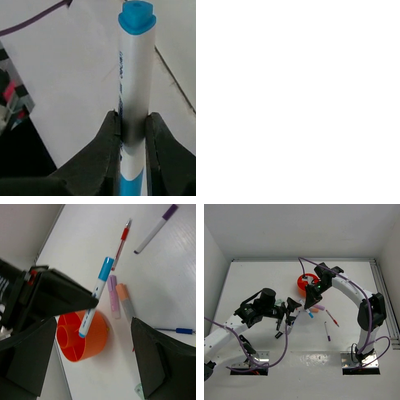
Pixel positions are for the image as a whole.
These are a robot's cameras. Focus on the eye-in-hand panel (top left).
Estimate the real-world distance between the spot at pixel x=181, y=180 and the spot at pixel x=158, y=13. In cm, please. Roughly 32.2 cm.
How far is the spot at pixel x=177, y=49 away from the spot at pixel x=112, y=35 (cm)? Roughly 11.6 cm.
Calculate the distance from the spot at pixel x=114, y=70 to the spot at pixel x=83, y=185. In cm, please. Roughly 42.4 cm.
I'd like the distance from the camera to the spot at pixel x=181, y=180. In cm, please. Roughly 7.5 cm.
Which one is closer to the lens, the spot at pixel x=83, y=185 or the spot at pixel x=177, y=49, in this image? The spot at pixel x=83, y=185.
